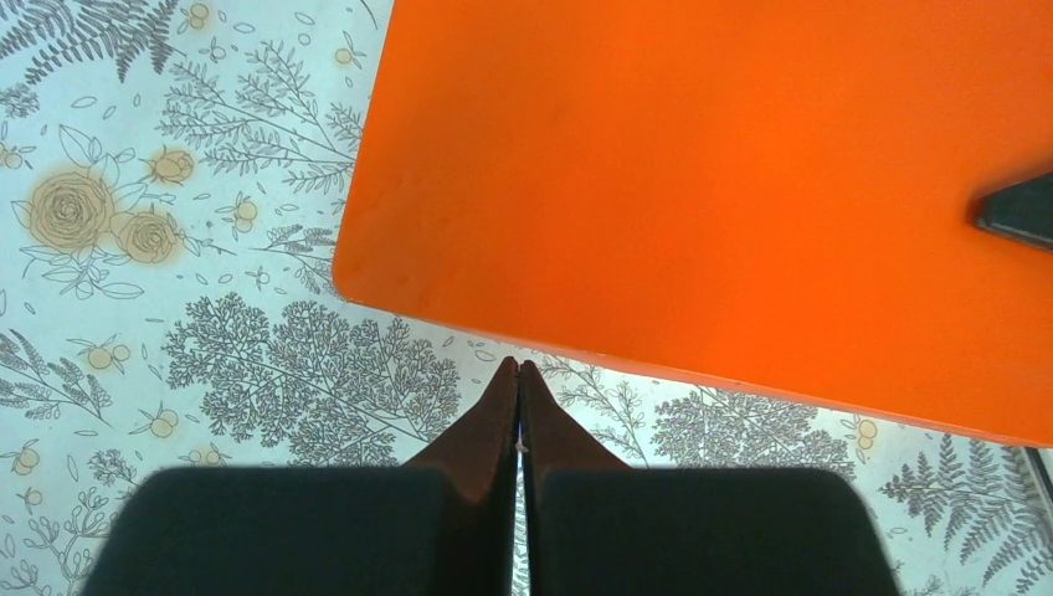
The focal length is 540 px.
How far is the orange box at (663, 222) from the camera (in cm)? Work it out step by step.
Actual size ≈ 24.8 cm
Edges: (343, 222), (970, 222)
Size in pixels = 970 − 343 = 627 px
Distance from the camera = focal length × actual size ÷ size in pixels = 540 × 24.8 ÷ 627 = 21.4 cm
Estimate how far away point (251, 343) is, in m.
0.278
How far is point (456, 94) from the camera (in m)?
0.202
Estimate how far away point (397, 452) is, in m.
0.282
